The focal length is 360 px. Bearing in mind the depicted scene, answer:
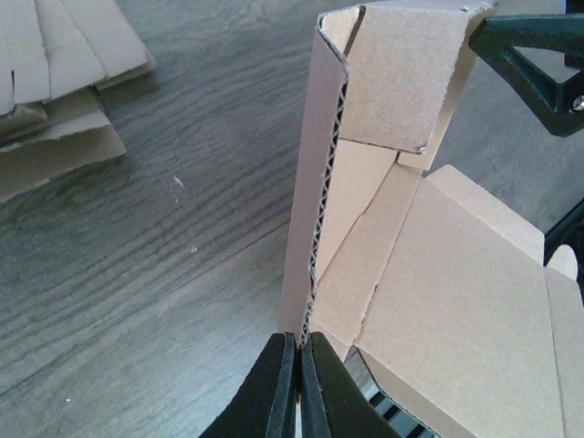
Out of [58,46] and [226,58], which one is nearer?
[58,46]

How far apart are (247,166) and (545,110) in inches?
9.30

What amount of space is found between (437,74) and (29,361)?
0.323m

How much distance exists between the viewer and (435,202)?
0.279 meters

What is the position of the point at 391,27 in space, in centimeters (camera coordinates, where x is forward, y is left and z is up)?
(9.6, -2.6, 5.2)

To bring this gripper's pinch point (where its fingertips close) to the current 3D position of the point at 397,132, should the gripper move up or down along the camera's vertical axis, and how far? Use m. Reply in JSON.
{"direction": "up", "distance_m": 0.061}

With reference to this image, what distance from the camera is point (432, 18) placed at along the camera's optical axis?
9.4 cm

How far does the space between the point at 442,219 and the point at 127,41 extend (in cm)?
31.4

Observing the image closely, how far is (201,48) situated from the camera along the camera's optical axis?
0.357m

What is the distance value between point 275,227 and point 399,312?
0.162 meters

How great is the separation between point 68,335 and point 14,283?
2.27 inches

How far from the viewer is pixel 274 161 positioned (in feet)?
1.151

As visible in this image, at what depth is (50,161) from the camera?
26.9cm

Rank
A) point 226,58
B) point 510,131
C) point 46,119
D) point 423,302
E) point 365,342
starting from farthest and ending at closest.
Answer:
1. point 510,131
2. point 226,58
3. point 46,119
4. point 423,302
5. point 365,342

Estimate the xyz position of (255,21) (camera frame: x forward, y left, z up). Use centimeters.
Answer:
(38.1, 4.4, 21.6)

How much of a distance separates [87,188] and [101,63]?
11.0 centimetres

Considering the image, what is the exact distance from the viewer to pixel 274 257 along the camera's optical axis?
0.329 m

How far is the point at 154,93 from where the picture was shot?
0.335m

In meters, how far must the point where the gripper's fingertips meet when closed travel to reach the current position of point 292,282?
0.019

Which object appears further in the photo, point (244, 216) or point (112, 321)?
point (244, 216)

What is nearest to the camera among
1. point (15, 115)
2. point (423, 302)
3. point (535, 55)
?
point (423, 302)

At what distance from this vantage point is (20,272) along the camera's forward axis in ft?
0.899

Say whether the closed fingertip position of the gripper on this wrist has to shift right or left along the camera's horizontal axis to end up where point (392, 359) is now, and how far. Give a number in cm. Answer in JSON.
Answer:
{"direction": "right", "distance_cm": 4.9}

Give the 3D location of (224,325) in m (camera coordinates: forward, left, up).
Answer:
(0.305, 0.061, -0.088)

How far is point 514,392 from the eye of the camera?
0.199 meters

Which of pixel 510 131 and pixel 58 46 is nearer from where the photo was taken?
pixel 58 46

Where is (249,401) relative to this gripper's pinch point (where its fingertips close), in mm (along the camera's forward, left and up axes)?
(-37, 8, 5)
